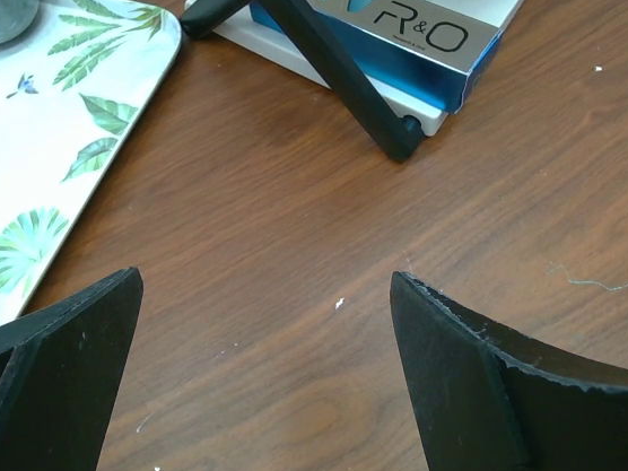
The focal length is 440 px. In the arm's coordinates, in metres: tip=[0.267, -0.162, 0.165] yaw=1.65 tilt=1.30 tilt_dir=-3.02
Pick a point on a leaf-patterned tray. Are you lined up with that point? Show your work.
Leaf-patterned tray: pixel (26, 120)
Where the gripper would land if lowered straight down: (305, 349)
Gap right in the image ≈ -0.238 m
Gap up in the image ≈ 0.193 m
Image right, in the arm's axes = (cos(yaw), sin(yaw)) = (cos(1.65), sin(1.65)) = (-0.079, 0.997)
Image up, in the arm's axes = (-sin(yaw), cos(yaw)) = (-0.997, -0.079)
Move = gap right * image right + gap up * image up = -0.238 * (-0.079, 0.997) + 0.193 * (-0.997, -0.079) = (-0.174, -0.253) m
Target = tip + move = (0.267, -0.162) + (-0.174, -0.253) = (0.093, -0.415) m
Distance to move = sqrt((-0.174)^2 + (-0.253)^2) = 0.307 m
Lined up (within 0.02 m)? 0.307 >= 0.02, so no
